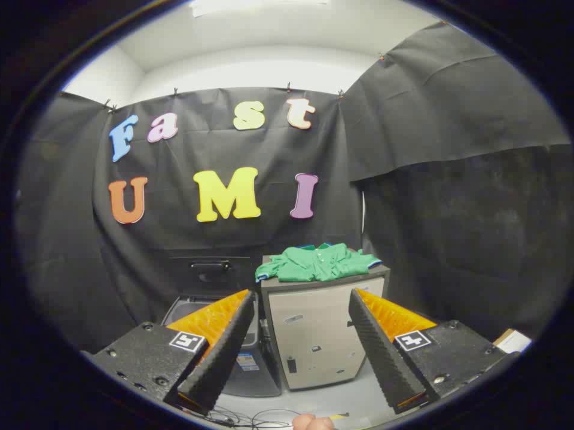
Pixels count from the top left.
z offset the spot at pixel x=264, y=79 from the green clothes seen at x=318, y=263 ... 40.9cm
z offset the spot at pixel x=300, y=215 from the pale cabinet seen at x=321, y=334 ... 61.1cm
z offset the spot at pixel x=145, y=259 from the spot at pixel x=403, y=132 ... 33.9cm
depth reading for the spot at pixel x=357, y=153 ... 99.5cm
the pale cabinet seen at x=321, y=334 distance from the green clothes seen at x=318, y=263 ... 28.6cm
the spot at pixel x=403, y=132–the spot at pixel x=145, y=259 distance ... 160.2cm
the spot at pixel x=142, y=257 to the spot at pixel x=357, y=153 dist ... 151.9cm
